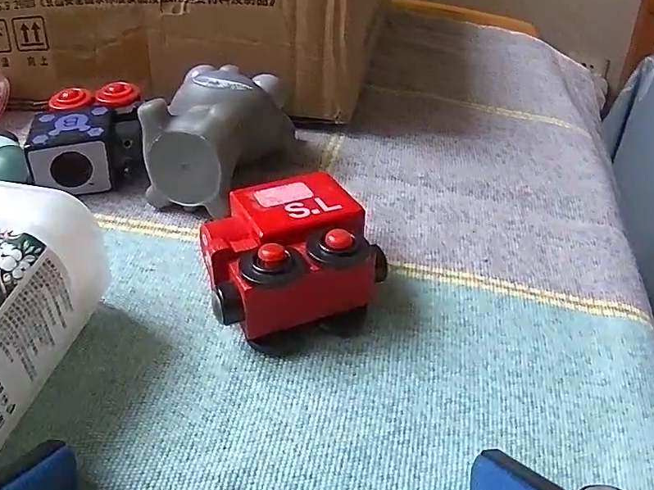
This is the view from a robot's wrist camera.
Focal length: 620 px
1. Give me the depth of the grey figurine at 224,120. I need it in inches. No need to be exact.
around 8 inches
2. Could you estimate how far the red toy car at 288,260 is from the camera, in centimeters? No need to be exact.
around 17 centimeters
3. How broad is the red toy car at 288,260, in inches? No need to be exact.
around 2 inches
